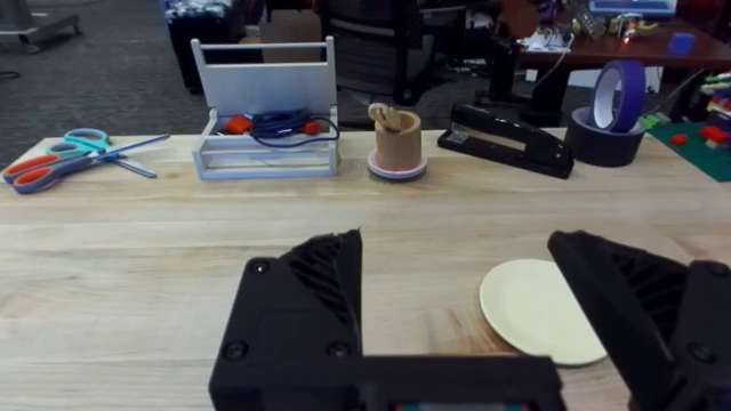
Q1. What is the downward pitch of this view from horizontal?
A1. 36 deg.

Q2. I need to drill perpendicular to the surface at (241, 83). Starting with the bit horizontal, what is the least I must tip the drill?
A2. 7 deg.

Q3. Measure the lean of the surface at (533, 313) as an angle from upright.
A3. 89 deg.

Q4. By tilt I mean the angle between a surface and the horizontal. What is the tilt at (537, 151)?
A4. 84 deg.

